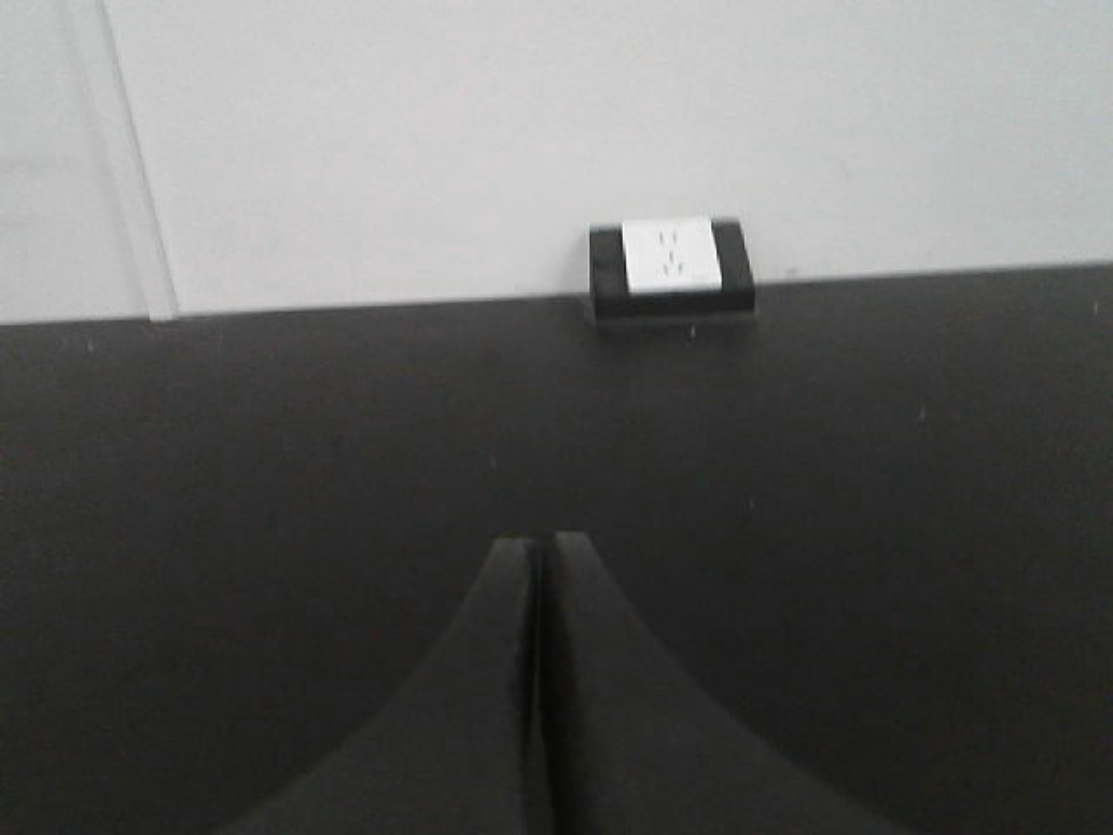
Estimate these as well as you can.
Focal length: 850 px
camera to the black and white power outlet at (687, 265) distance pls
0.793m.

